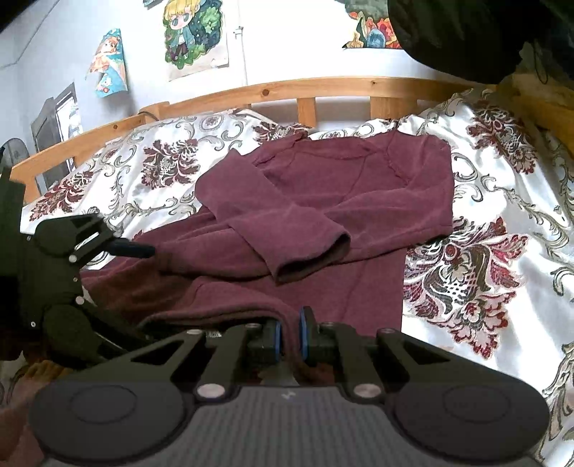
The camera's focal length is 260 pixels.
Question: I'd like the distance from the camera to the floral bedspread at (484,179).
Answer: About 29.7 cm

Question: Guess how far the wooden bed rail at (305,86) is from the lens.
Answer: About 58.5 cm

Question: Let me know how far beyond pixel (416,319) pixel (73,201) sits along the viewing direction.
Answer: About 22.1 cm

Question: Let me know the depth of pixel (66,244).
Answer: About 17.3 cm

